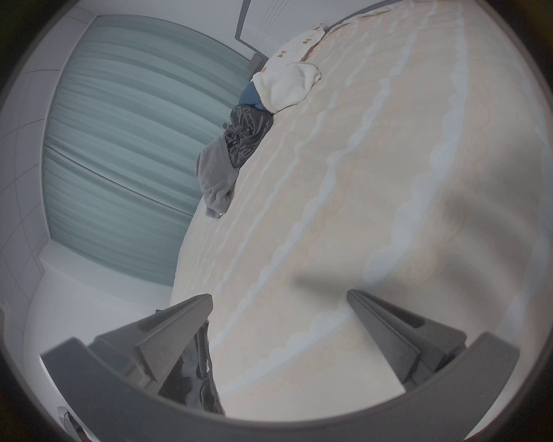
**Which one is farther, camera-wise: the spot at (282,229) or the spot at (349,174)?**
the spot at (282,229)

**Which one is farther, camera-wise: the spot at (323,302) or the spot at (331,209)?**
the spot at (331,209)

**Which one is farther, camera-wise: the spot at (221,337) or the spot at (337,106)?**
the spot at (221,337)

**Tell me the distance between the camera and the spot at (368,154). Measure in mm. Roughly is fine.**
101 mm

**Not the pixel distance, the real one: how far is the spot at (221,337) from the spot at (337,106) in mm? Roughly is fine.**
359 mm

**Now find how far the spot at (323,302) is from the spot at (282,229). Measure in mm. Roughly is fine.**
84 mm

